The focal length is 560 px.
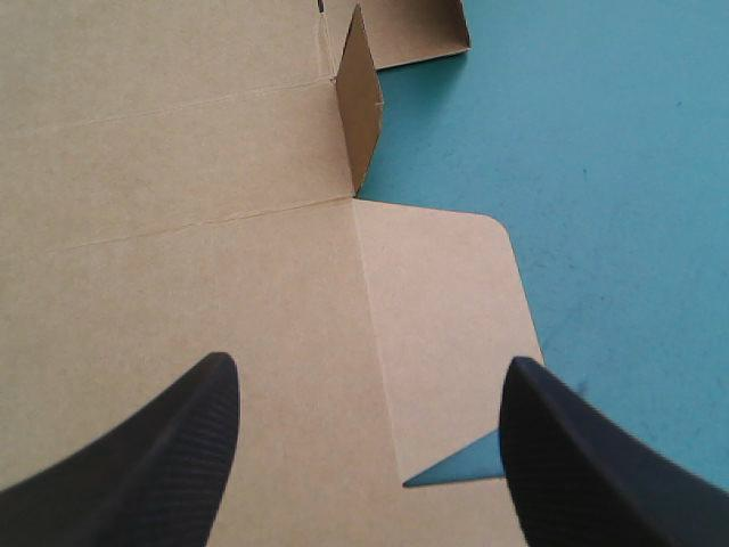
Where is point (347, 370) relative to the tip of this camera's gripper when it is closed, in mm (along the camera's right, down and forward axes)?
(-11, 45, 229)

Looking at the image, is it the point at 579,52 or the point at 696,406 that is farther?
the point at 579,52

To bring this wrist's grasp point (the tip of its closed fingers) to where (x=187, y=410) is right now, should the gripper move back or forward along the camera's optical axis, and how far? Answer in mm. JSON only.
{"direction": "back", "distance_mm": 30}

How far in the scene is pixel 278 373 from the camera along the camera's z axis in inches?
13.87

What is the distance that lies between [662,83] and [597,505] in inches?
16.11

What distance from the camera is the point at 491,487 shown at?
0.326m

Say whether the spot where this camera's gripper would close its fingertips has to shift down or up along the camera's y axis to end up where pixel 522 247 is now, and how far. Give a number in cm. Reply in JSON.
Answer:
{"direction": "up", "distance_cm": 3.2}

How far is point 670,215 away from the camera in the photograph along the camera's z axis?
376 millimetres

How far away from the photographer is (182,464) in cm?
9.0

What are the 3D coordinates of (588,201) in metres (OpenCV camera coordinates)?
(0.152, -0.031, 0.382)

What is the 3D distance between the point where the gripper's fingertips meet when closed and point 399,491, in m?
0.233

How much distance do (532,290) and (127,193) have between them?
0.937 ft

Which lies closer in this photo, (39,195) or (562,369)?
(562,369)

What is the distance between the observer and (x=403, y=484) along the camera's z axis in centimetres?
32.8

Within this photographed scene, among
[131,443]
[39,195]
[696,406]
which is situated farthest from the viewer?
[39,195]

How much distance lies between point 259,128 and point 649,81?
0.936 feet

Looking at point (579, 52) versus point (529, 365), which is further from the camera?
point (579, 52)

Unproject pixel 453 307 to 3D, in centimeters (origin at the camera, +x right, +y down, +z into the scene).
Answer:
(5.8, 3.8, 36.2)

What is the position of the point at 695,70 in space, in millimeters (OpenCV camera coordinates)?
(241, -129, 412)

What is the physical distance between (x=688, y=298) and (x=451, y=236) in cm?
15.2

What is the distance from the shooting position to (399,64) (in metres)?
0.426

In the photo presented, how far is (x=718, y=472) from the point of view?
323 mm

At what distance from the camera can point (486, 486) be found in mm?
326

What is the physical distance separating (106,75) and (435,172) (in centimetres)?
26.2

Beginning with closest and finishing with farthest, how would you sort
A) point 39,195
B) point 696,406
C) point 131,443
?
point 131,443 → point 696,406 → point 39,195

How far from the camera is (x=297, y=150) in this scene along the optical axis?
405 mm

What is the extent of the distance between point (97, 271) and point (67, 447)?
111 millimetres
